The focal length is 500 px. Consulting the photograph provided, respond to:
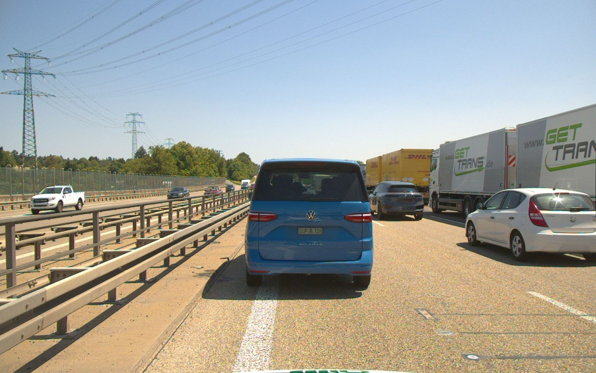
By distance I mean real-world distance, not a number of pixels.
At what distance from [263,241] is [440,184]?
21.9 meters

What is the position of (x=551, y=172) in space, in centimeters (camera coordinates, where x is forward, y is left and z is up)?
(1582, -784, 33)

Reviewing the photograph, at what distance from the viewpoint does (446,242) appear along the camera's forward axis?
13.8m

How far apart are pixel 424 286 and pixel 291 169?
8.83 feet

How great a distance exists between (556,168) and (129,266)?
1391cm

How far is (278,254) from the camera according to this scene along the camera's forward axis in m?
6.85

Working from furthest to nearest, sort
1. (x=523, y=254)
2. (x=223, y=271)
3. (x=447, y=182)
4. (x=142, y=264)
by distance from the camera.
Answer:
1. (x=447, y=182)
2. (x=523, y=254)
3. (x=223, y=271)
4. (x=142, y=264)

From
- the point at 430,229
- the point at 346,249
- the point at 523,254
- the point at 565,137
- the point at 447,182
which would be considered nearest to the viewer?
the point at 346,249

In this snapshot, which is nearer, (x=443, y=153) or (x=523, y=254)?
(x=523, y=254)

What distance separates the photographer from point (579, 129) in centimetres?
1430

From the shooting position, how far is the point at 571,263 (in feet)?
33.4

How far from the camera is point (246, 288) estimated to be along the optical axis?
24.2 feet

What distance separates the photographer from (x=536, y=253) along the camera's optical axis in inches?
396

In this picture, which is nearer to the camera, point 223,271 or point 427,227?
point 223,271

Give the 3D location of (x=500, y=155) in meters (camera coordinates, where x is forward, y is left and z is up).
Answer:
(19.48, -7.67, 1.02)

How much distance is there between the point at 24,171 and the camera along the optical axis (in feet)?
147

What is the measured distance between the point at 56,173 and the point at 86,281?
2088 inches

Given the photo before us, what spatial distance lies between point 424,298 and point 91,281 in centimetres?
439

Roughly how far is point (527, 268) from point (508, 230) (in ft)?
5.23

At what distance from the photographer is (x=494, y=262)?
400 inches

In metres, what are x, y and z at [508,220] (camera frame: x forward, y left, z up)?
(11.08, -4.55, -0.78)

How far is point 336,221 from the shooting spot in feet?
22.6

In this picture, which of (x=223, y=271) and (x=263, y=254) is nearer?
(x=263, y=254)
